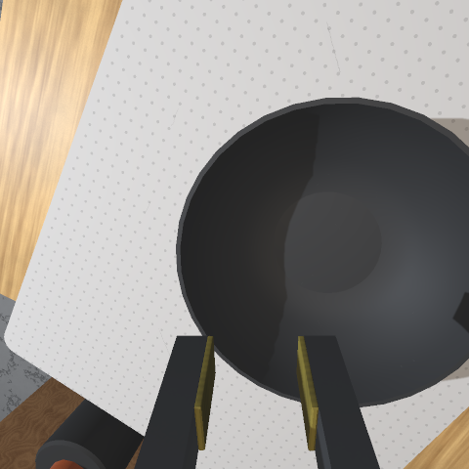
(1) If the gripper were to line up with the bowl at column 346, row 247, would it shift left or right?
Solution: right
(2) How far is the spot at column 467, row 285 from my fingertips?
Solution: 6.2in
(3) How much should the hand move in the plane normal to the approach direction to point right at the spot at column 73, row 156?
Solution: 6.0in left and 1.5in up
